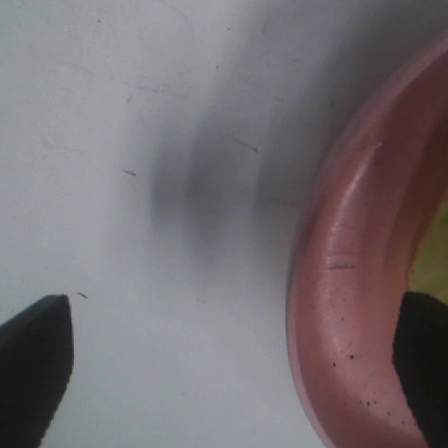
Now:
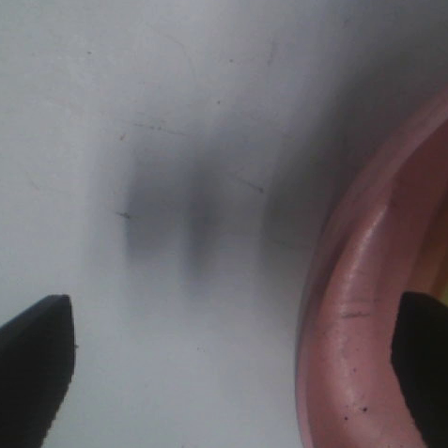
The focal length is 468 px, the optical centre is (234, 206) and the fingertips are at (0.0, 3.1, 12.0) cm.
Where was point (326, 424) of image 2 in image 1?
[316, 371]
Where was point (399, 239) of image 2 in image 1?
[382, 195]
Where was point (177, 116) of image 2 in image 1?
[179, 80]
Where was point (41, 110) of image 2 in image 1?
[56, 74]
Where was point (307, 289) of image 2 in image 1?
[294, 243]
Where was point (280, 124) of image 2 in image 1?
[272, 88]
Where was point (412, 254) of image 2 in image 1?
[395, 207]
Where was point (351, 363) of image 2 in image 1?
[339, 312]
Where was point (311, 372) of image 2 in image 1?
[302, 320]
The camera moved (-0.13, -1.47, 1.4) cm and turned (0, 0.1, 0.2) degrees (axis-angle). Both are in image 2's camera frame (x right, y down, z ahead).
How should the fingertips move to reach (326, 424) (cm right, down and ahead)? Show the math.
Match in image 1: (316, 371)
Lens distortion: small
Corrected for the turn = (316, 371) rotated by (0, -0.1, -0.2) degrees = (316, 371)
Parallax in y = 371 - 424 = -53 px
Pixels from centre = 371 - 206 = 165 px
Depth = (focal length · move down - pixels from centre · move ahead) / parallax = (468 · (-1.47) - 165 · 1.4) / (-53) = (-687.96 - 231) / (-53) = -918.96 / (-53) = 17.3 cm
Right of the camera = (x - centre x) · depth / focal length = (326 - 234) · 17.3 / 468 = 3.4 cm
Down from the camera = (y - centre y) · depth / focal length = (424 - 206) · 17.3 / 468 = 8.1 cm
From the fingertips = (right, down, depth) - fingertips = (3.4, 8.1, 17.3) - (0.0, 3.1, 12.0) = (3.4, 5.0, 5.3) cm
Is that point where the fingertips would close? no
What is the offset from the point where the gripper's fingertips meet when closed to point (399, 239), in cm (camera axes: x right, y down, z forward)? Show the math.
Match in image 1: (382, 195)
Lens distortion: small
Corrected for the turn = (382, 195) rotated by (0, -0.1, -0.2) degrees = (381, 194)
Parallax in y = 194 - 239 = -45 px
Pixels from centre = 194 - 206 = -12 px
Depth = (focal length · move down - pixels from centre · move ahead) / parallax = (468 · (-1.47) - (-12) · 1.4) / (-45) = (-687.96 - (-16.8)) / (-45) = -671.16 / (-45) = 14.9 cm
Right of the camera = (x - centre x) · depth / focal length = (399 - 234) · 14.9 / 468 = 5.3 cm
Down from the camera = (y - centre y) · depth / focal length = (239 - 206) · 14.9 / 468 = 1.1 cm
From the fingertips = (right, down, depth) - fingertips = (5.3, 1.1, 14.9) - (0.0, 3.1, 12.0) = (5.3, -2.0, 2.9) cm
Is that point where the fingertips would close? no
